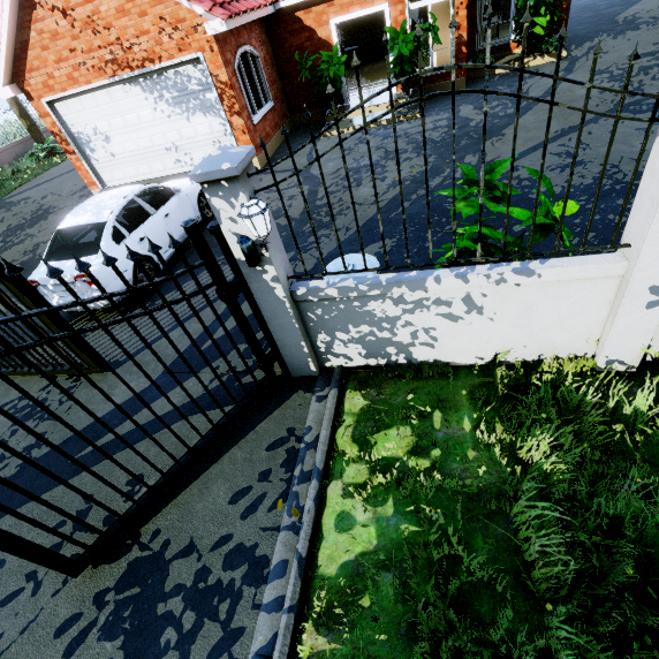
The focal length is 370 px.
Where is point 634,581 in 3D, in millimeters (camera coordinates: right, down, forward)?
(2120, 1750, 2502)

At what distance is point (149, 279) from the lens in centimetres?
304

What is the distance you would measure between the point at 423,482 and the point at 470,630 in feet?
3.60

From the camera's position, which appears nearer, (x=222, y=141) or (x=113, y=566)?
(x=113, y=566)

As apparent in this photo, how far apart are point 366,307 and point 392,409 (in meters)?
1.15

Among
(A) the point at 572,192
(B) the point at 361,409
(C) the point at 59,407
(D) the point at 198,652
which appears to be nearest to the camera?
(D) the point at 198,652

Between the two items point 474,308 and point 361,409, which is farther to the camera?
point 361,409

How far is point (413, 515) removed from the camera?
3150mm

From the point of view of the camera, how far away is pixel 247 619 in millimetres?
2878

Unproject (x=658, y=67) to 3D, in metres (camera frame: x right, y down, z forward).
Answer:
(8.27, -6.58, 9.28)

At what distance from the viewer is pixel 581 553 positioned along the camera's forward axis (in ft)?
8.29

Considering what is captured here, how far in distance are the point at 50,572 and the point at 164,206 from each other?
622cm

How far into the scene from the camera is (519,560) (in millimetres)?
2743

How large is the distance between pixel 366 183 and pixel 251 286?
5663 mm

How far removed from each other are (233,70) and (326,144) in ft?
9.89

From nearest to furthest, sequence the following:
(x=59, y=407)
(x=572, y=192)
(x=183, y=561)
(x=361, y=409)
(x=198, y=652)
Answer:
(x=198, y=652) → (x=183, y=561) → (x=361, y=409) → (x=59, y=407) → (x=572, y=192)

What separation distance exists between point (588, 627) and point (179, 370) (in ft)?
16.2

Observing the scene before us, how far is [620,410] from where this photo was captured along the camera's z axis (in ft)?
10.7

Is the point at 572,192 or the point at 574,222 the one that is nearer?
the point at 574,222

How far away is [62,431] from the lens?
4.87 m

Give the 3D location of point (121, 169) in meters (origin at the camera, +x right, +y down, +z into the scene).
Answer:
(-6.46, -4.96, 11.66)

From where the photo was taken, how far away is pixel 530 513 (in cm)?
265

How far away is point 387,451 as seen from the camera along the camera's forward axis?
3609 millimetres
